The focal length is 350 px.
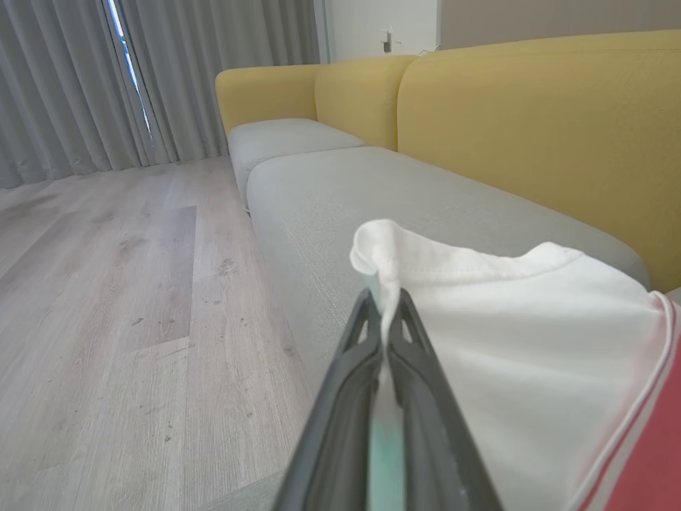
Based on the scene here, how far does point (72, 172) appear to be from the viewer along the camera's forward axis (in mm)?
2902

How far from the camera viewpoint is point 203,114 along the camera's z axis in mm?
3005

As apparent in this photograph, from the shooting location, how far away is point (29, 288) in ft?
4.34

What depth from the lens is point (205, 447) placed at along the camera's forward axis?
0.67 meters

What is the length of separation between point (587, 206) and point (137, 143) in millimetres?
3191

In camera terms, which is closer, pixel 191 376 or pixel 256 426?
pixel 256 426

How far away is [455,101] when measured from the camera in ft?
3.36

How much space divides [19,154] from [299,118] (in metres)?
2.11

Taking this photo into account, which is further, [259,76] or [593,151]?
[259,76]

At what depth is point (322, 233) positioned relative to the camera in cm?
65.9

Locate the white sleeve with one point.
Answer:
(531, 341)

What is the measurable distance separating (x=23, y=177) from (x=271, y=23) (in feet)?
7.25

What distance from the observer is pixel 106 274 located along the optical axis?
1.37 metres

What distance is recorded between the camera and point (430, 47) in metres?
1.56

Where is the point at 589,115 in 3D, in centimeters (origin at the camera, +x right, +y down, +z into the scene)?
(48.5, -27.7, 62.7)

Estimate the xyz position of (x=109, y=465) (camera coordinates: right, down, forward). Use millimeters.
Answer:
(-429, 392, 660)

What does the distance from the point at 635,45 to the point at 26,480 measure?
1.37 metres

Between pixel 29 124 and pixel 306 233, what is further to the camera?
pixel 29 124
